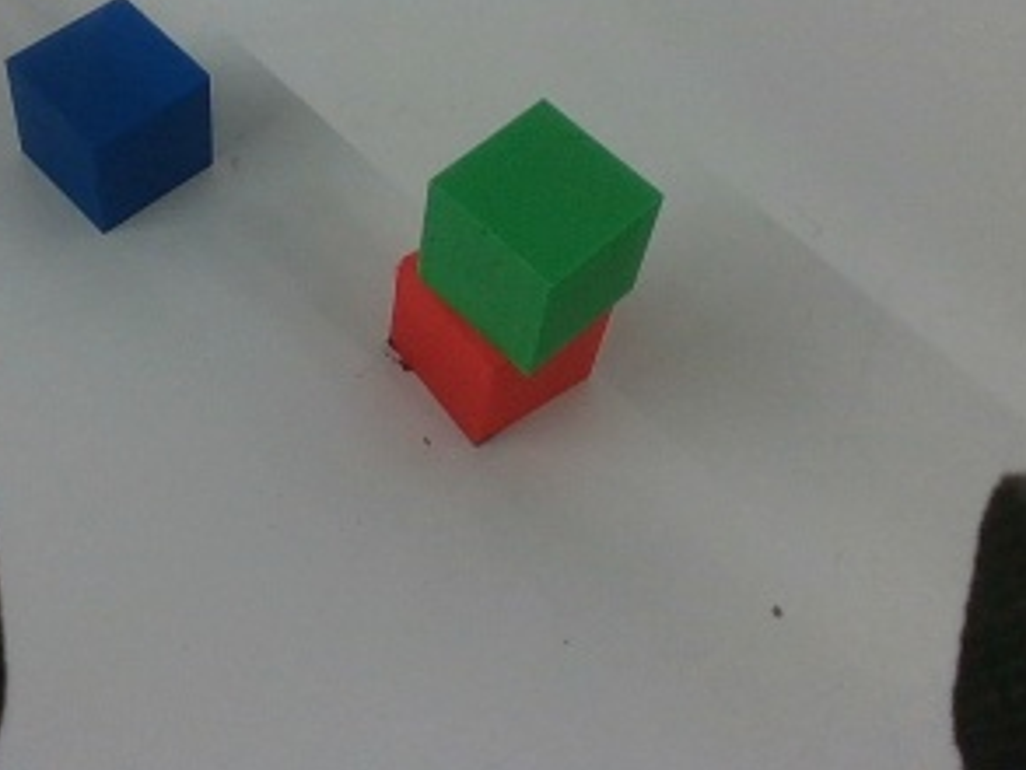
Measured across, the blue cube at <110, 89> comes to 6.8 centimetres.
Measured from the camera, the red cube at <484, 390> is 50.3 centimetres away.
